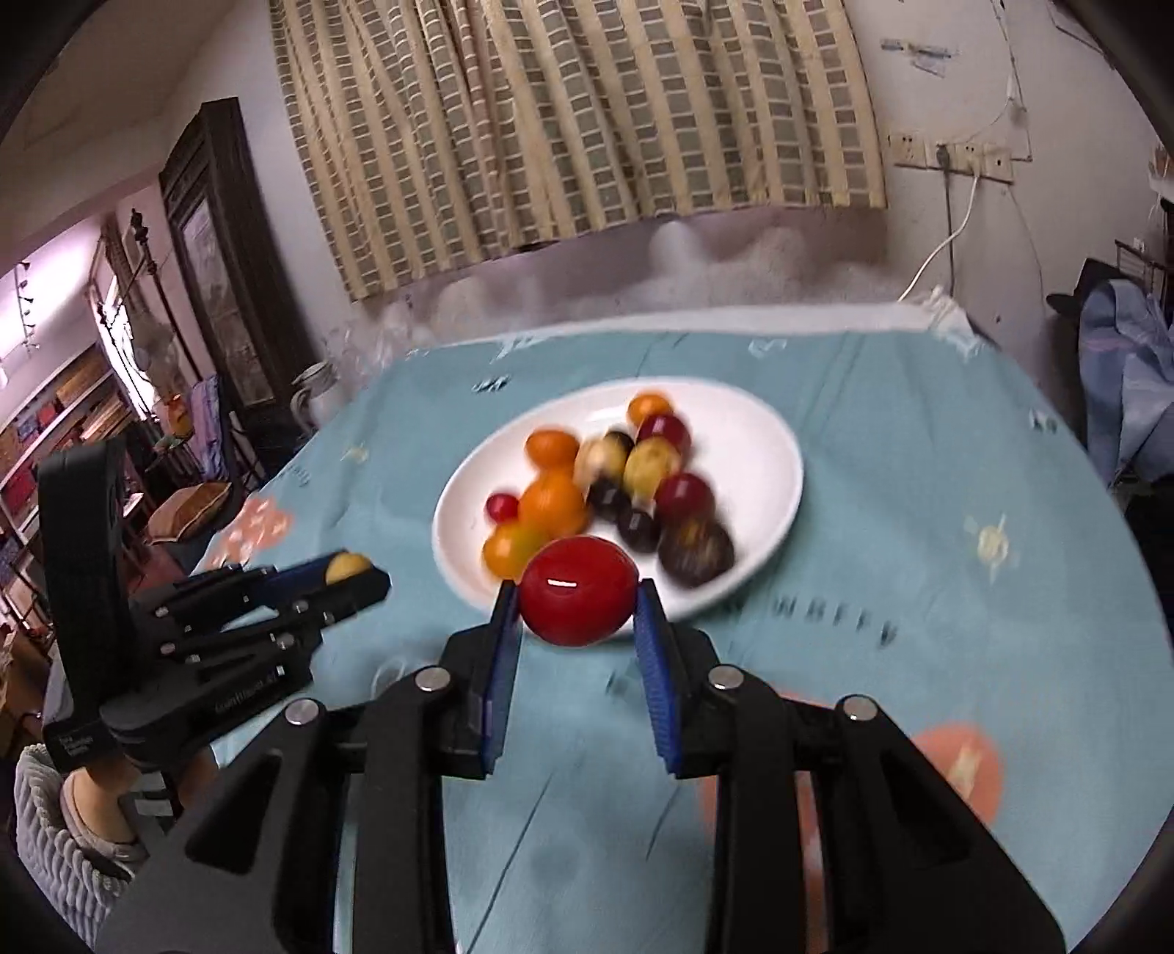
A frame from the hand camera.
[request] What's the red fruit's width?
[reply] ~0.030 m
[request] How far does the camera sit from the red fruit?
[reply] ~0.109 m
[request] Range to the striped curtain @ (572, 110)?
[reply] ~0.681 m
